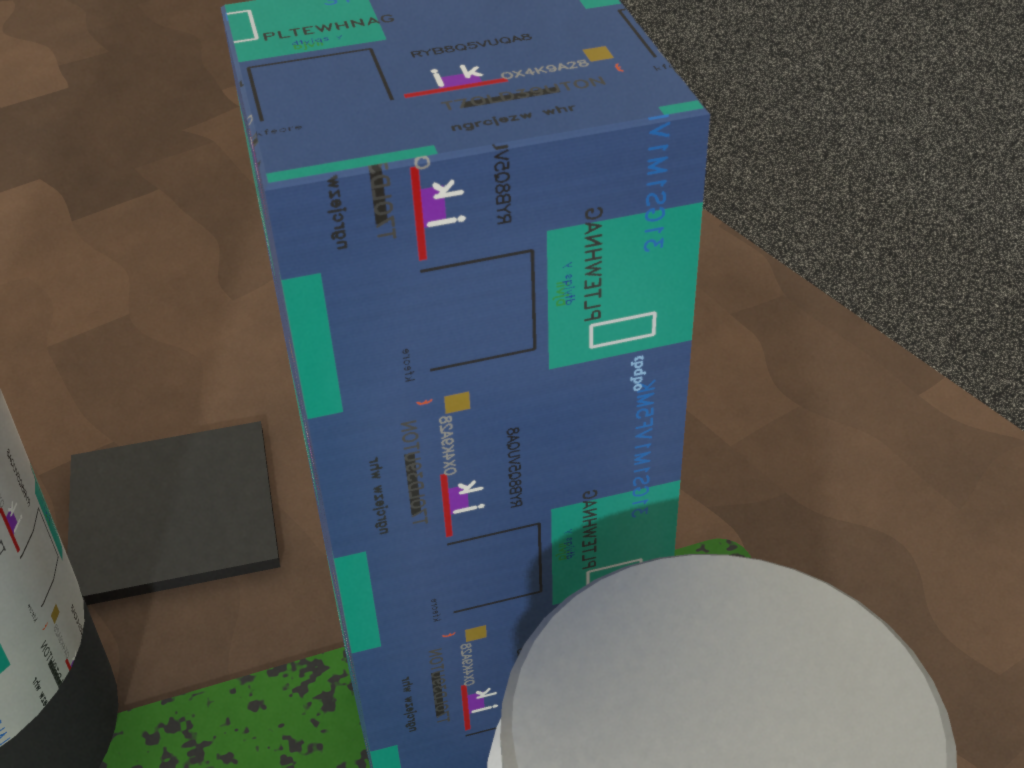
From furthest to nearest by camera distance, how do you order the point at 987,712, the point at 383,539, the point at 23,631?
the point at 987,712
the point at 23,631
the point at 383,539

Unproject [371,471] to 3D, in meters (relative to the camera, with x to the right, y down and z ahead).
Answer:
(-0.026, 0.016, 0.236)

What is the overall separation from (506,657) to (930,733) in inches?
4.11

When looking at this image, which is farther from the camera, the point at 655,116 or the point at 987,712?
the point at 987,712

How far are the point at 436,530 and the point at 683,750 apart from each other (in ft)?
0.228

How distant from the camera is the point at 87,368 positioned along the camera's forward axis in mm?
495

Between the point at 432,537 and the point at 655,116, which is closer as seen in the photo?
the point at 655,116

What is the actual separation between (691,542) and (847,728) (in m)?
0.211

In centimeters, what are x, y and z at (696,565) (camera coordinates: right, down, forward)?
(3.4, 3.3, 23.4)

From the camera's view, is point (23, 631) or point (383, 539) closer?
point (383, 539)

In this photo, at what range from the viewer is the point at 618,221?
21.4 cm

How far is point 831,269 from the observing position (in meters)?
1.799

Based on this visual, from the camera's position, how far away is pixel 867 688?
0.700ft

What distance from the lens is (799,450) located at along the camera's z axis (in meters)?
0.449

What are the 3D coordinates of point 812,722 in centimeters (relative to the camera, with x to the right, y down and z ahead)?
(4.9, 5.6, 20.9)

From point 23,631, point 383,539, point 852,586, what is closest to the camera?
point 383,539

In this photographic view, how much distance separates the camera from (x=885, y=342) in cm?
49.2

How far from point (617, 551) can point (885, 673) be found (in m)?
0.070

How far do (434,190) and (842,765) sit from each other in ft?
0.367

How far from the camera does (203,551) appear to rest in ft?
1.366

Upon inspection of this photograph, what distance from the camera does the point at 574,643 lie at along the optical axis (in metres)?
0.222

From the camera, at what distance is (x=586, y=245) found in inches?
8.50

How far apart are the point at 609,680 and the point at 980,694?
0.658 ft
